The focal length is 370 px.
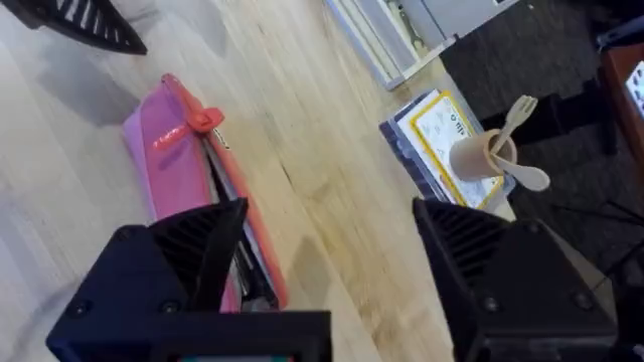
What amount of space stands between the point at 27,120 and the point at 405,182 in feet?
1.35

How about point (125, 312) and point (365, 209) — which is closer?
point (125, 312)

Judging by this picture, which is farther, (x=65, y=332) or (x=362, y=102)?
(x=362, y=102)

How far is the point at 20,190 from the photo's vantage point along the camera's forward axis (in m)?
0.31

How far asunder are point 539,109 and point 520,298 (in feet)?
4.67

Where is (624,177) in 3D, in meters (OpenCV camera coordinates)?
(2.033, 0.012, 2.511)

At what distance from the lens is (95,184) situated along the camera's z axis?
1.106 ft

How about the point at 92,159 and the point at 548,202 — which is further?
the point at 548,202

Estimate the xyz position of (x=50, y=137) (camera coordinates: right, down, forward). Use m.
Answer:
(-0.246, -0.034, 0.328)

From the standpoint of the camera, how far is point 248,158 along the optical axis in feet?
1.33

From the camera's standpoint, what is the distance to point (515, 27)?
7.319 feet

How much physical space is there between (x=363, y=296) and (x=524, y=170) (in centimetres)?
24.0

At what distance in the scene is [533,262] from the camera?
0.12 metres

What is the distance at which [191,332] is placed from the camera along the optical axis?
0.10 metres

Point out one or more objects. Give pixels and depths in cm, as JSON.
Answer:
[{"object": "bag", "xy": [176, 151], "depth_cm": 29.3}]

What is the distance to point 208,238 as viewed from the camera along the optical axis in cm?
15.1

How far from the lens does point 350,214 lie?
1.480 feet

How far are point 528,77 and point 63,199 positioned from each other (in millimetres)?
2455
